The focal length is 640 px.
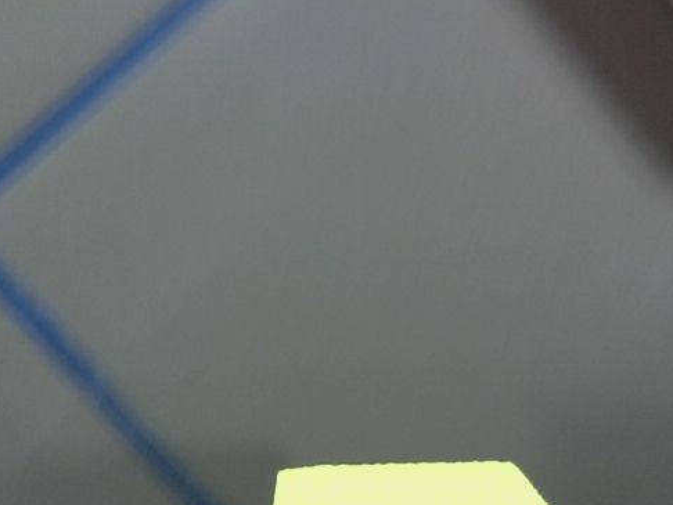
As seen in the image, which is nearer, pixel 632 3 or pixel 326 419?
pixel 326 419

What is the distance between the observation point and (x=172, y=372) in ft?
0.785

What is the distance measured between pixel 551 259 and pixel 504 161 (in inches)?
1.70

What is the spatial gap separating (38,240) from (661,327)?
242 mm

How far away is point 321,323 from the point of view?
24.4cm

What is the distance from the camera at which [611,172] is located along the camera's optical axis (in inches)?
10.08

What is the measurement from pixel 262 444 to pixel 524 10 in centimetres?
20.0

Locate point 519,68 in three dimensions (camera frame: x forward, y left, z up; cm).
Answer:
(25.8, -7.4, 7.4)

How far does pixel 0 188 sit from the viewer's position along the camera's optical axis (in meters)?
0.243

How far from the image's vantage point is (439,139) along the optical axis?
0.254 metres

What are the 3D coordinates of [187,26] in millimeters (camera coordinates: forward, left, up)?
(254, 57, 86)

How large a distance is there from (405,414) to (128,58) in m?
0.171

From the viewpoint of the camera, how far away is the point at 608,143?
0.257 metres

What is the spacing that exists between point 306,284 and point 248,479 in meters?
0.076

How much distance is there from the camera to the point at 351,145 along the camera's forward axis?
25.2cm

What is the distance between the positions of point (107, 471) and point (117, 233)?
0.087 metres

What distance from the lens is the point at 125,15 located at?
25.3 centimetres

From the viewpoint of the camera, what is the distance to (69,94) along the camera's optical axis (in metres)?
0.249

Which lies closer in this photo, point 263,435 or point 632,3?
point 263,435

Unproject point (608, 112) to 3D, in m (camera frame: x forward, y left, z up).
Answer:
(0.258, -0.110, 0.057)
